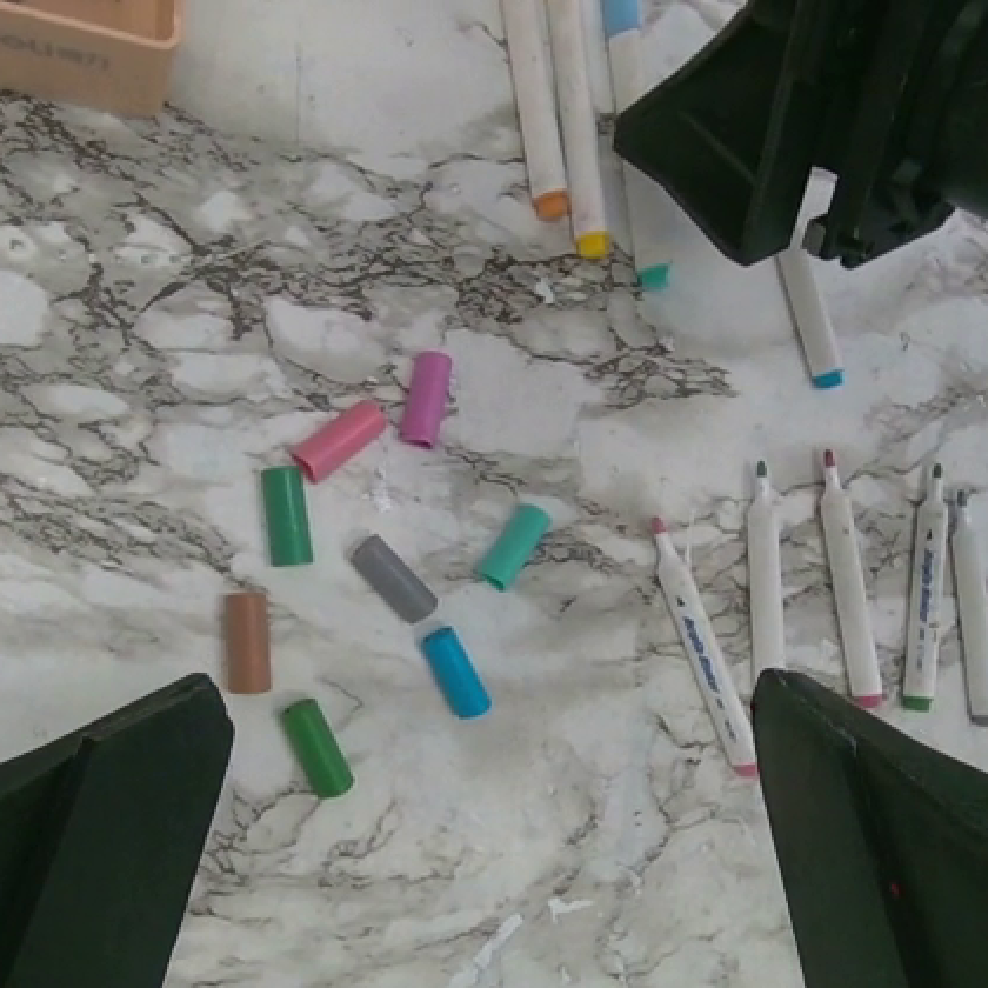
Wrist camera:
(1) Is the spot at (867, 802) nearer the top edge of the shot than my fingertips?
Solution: no
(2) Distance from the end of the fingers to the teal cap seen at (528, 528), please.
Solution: 6.9in
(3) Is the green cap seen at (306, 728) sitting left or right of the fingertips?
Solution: left
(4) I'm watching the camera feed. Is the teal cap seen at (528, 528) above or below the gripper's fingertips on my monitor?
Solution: above
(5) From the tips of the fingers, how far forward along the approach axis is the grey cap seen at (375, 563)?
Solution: 4.4in
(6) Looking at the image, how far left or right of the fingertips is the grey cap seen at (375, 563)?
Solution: left by 1.7in
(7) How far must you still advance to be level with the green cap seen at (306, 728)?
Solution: 2.6in
